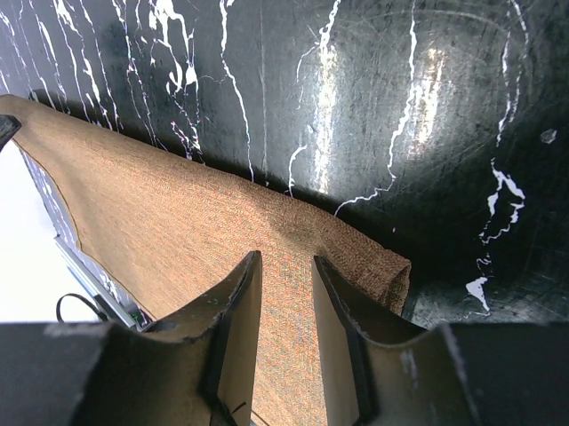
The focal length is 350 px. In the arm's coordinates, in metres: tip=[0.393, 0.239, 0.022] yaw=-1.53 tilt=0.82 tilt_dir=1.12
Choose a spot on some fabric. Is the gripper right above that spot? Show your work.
Fabric: at (169, 222)
Going straight down, the gripper lands at: (292, 256)
Error right in the picture ≈ -0.117 m
Error up in the picture ≈ -0.029 m (measured in the arm's xy plane; from this camera angle, the point appears above the landing spot)
Picture right, in the arm's axes = (cos(yaw), sin(yaw)) = (cos(-1.53), sin(-1.53)) = (0.041, -0.999)
Picture up, in the arm's axes = (-sin(yaw), cos(yaw)) = (0.999, 0.041)
Move = error right × picture right + error up × picture up = -0.117 × (0.041, -0.999) + (-0.029) × (0.999, 0.041) = (-0.034, 0.116) m
Target = tip + move = (0.393, 0.239) + (-0.034, 0.116) = (0.359, 0.355) m
Length of the move = √((-0.034)² + 0.116²) = 0.121 m
Lined up (within 0.02 m)? 0.121 ≥ 0.02, so no
